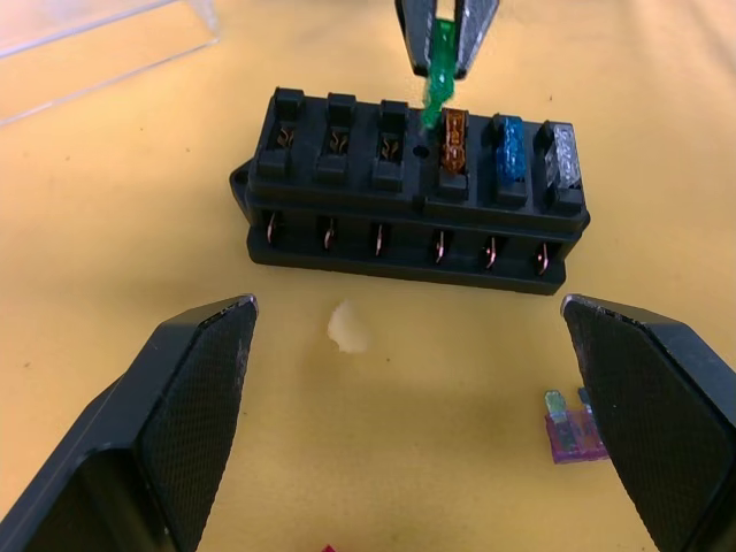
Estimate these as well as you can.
Operator: Find an amber fuse. Give the pixel, then the depth in inches.
Robot: (x=455, y=135), 5 in
